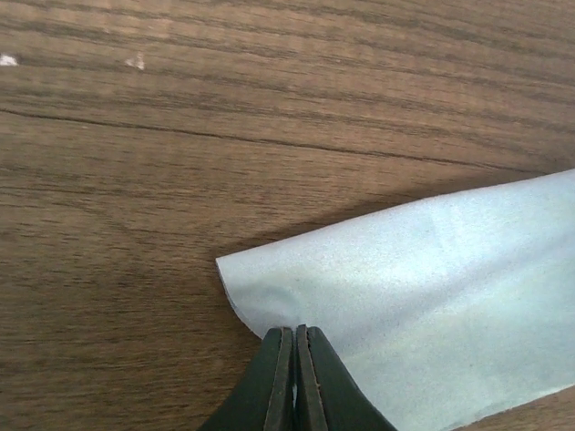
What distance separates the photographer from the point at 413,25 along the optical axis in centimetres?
14.5

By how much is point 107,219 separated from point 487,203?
4.62 inches

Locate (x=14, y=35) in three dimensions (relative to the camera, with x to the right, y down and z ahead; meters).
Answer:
(-0.079, -0.052, 0.103)

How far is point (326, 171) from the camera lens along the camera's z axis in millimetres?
117

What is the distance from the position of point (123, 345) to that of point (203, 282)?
25 mm

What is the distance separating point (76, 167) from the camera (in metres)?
0.098

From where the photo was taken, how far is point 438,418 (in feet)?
0.341

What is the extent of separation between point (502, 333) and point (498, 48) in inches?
4.78

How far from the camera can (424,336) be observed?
108 millimetres

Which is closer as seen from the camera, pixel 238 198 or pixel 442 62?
pixel 238 198

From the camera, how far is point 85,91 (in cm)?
10.4

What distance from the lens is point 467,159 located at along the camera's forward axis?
0.134 metres

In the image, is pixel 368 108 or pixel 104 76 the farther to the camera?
pixel 368 108

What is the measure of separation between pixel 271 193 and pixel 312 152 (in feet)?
0.068

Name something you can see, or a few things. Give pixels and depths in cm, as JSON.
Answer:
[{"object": "cloth", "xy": [426, 297], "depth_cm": 10.8}]

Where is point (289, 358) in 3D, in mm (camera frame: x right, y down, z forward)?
(0, 30, 75)

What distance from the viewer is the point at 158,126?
0.107 m

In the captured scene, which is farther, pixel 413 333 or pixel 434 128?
pixel 434 128
